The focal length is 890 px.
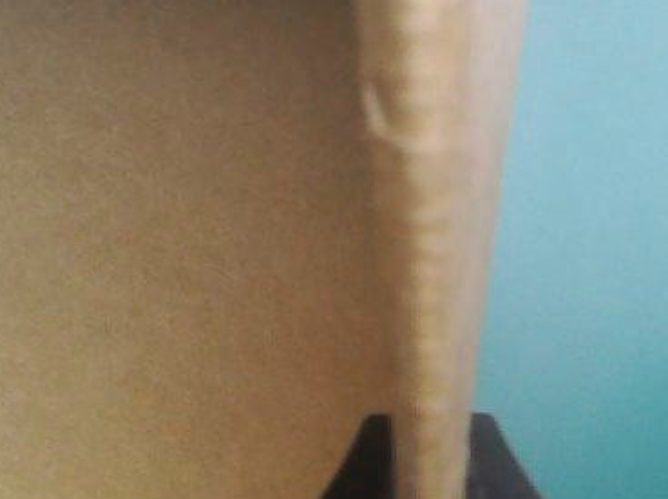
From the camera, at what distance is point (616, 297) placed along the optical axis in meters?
0.286

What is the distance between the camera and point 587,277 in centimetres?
28.5

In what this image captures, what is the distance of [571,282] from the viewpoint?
28.5cm

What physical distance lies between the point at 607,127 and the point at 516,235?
0.152 ft

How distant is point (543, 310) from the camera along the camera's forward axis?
11.24 inches

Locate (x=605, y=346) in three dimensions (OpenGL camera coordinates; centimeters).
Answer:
(8.9, -3.2, -28.6)

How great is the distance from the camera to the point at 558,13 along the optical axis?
282 millimetres

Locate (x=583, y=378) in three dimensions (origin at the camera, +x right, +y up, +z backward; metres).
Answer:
(0.082, -0.042, -0.286)

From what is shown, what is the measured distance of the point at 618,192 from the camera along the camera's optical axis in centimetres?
28.5

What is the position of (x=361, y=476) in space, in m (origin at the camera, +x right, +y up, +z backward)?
(0.003, -0.025, -0.099)

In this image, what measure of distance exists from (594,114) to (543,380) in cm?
8.8

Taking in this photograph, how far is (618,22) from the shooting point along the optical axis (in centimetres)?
28.4

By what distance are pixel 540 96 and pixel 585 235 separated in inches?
1.87

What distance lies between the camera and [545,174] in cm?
28.4

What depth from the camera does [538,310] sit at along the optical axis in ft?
0.937
